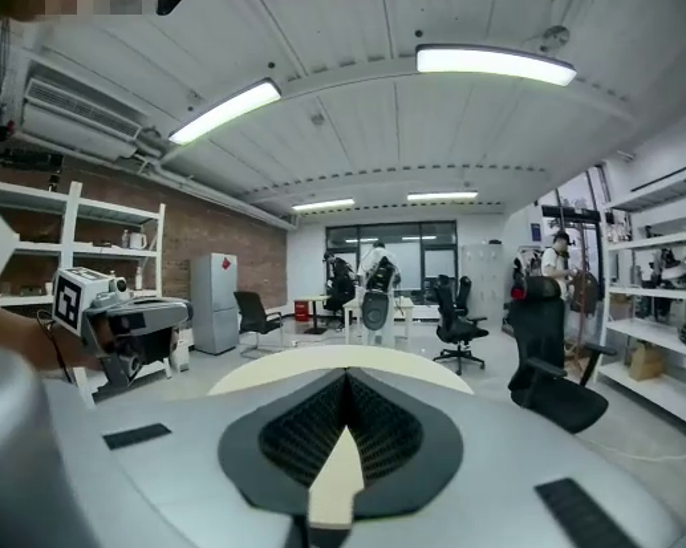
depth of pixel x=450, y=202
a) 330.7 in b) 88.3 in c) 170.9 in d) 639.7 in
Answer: c) 170.9 in
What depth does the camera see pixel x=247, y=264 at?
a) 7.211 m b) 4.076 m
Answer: b) 4.076 m
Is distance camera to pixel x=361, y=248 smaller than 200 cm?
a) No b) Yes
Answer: a) No
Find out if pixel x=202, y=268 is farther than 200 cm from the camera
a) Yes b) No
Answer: a) Yes
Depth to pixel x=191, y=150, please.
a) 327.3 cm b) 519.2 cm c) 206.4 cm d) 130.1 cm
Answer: c) 206.4 cm
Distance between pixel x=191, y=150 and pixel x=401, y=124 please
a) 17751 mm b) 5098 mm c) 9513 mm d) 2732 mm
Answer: d) 2732 mm
